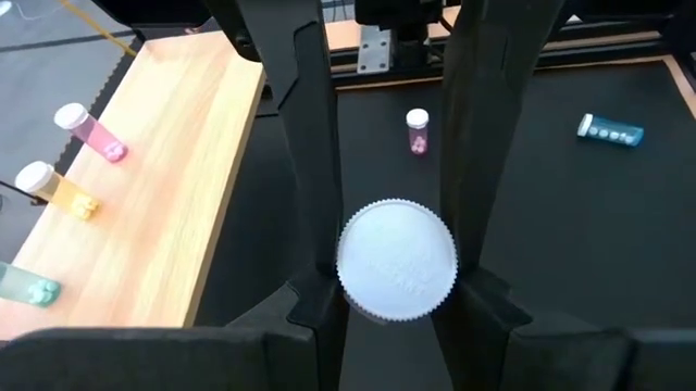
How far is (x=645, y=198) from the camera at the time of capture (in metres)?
0.385

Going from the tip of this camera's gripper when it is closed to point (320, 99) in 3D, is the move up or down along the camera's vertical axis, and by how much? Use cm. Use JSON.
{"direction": "up", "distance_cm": 4.0}

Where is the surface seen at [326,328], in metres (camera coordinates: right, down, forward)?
(-0.005, 0.025, 0.069)

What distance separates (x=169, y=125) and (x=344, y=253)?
14.63 inches

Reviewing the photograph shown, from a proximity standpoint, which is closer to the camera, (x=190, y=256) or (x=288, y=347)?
(x=288, y=347)

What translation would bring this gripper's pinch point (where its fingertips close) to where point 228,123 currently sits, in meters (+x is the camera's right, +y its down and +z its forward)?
(-0.137, -0.098, 0.255)

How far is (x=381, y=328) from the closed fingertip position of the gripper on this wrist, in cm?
28.4

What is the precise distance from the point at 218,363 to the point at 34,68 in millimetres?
3545

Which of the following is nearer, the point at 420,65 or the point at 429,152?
the point at 429,152

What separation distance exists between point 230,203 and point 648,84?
1.934ft

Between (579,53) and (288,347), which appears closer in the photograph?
(288,347)

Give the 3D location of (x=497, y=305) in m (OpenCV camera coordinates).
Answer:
(0.027, 0.020, 0.064)

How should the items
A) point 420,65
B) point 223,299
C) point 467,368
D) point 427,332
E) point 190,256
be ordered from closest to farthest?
point 467,368 → point 190,256 → point 427,332 → point 223,299 → point 420,65

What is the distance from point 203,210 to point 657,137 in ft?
1.701

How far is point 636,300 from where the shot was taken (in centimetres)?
33.4

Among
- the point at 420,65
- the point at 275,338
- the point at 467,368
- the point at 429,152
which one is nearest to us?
the point at 275,338

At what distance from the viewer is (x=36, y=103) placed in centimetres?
230.2

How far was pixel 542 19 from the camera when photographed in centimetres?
7.0

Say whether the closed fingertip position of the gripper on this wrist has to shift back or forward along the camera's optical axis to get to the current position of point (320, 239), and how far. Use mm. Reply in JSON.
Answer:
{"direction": "back", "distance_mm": 29}

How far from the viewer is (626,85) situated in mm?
469

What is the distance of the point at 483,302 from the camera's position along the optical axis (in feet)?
0.217

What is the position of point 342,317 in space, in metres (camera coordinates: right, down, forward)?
(-0.002, 0.031, 0.092)

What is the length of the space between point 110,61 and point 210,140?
8.915 ft

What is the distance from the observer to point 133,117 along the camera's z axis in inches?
15.68

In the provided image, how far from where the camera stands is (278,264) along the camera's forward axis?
43.1 cm

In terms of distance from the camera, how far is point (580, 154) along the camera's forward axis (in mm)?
428

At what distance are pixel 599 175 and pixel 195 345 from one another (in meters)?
0.486
